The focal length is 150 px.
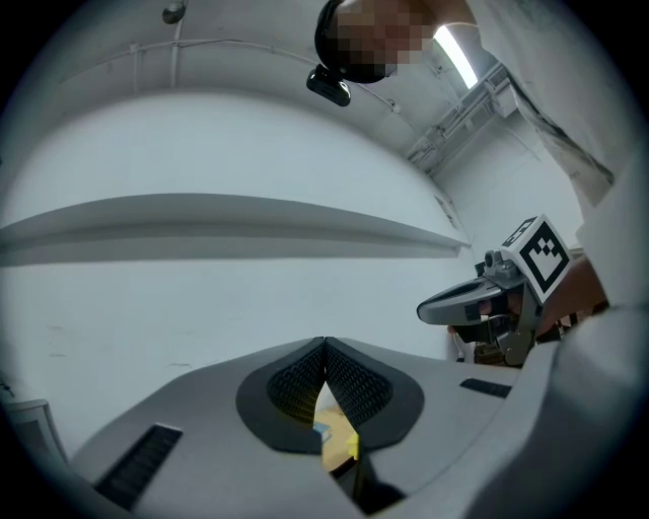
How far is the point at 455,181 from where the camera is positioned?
1.999 m

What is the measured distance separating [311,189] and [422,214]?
989mm

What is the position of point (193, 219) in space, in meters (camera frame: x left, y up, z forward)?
(0.472, 0.153, 0.443)

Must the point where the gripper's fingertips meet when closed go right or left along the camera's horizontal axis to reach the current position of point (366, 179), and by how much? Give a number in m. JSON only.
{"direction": "right", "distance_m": 0.253}

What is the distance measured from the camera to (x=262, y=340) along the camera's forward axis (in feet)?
1.429

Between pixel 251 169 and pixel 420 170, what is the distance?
2.720 m

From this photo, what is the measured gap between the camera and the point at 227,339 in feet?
1.280

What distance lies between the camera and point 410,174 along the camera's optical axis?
5.060 ft

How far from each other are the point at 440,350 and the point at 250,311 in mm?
1175

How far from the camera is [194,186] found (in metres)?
0.363

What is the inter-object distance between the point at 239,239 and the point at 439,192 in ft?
9.697

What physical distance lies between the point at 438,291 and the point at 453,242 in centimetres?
85.5

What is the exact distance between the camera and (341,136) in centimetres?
107.0

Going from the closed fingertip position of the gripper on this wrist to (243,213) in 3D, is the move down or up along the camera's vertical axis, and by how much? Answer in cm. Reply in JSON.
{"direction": "up", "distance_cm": 22.7}

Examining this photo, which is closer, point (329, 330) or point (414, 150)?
point (329, 330)

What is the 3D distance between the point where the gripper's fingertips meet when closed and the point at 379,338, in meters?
0.651

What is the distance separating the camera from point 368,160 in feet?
3.465

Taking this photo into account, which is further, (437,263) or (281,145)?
(437,263)

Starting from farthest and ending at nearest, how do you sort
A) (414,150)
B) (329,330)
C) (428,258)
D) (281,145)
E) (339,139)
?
1. (414,150)
2. (428,258)
3. (339,139)
4. (281,145)
5. (329,330)

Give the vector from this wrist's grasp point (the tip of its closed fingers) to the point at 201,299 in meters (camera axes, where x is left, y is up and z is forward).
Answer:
(0.389, -0.065, 0.284)

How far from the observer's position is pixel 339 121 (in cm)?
132.3

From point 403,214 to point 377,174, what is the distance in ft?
1.207

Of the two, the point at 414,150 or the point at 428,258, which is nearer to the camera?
the point at 428,258

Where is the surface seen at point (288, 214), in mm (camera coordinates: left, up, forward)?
(137, 182, 568)

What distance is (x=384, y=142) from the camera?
1.742 m

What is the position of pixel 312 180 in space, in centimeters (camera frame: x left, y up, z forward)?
(4.8, 34.7, 61.1)

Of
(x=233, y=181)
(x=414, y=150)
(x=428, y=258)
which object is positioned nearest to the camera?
(x=233, y=181)
